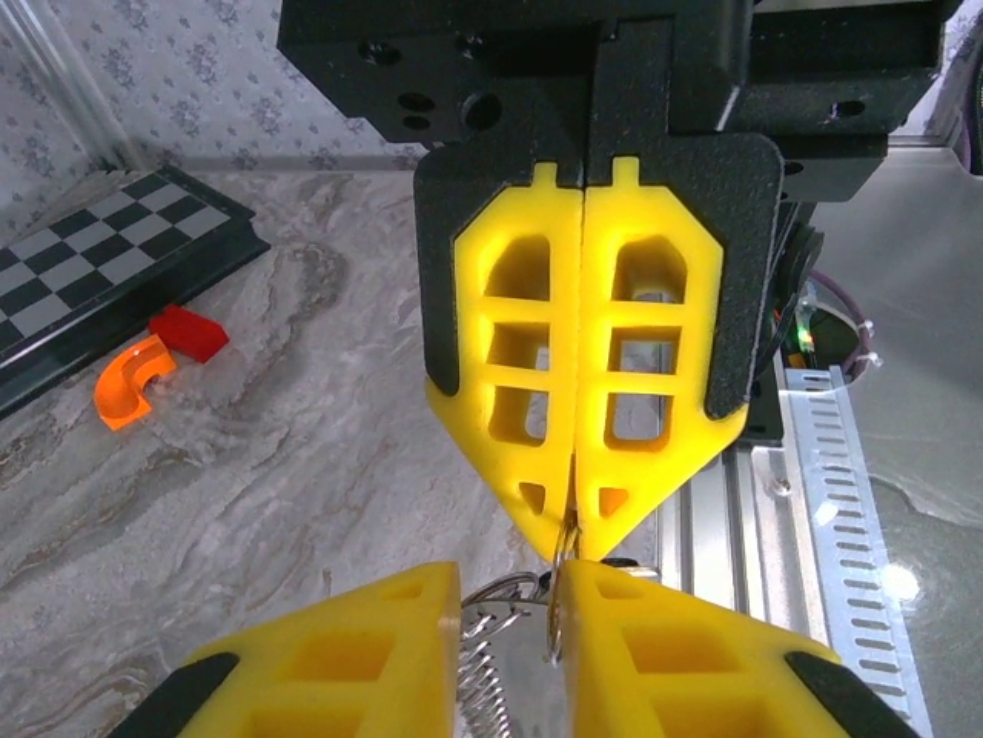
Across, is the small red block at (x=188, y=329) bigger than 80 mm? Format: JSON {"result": false}
